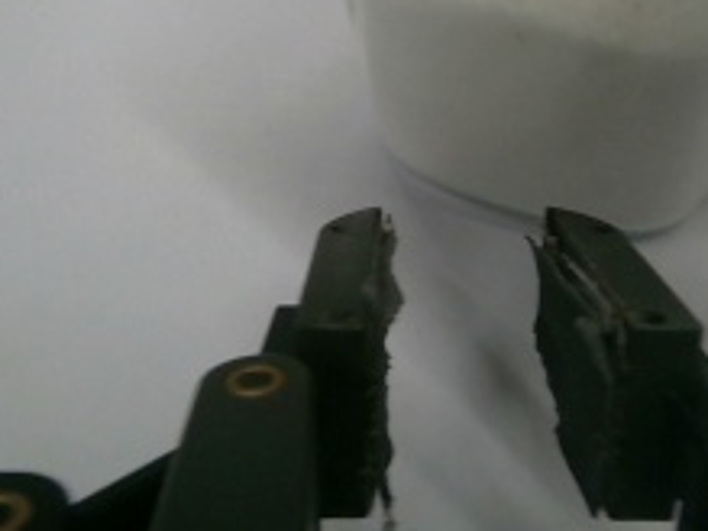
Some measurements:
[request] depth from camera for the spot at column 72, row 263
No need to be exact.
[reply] ~16 centimetres.
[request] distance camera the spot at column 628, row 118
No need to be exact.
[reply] ~10 centimetres.
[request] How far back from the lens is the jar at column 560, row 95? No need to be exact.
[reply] ~10 centimetres.
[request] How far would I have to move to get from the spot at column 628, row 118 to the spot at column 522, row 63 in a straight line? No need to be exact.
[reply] ~2 centimetres.
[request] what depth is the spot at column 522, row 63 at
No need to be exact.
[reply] ~10 centimetres.
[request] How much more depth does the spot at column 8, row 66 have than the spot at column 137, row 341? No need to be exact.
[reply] ~5 centimetres.
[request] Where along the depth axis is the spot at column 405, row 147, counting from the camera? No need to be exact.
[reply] ~14 centimetres.
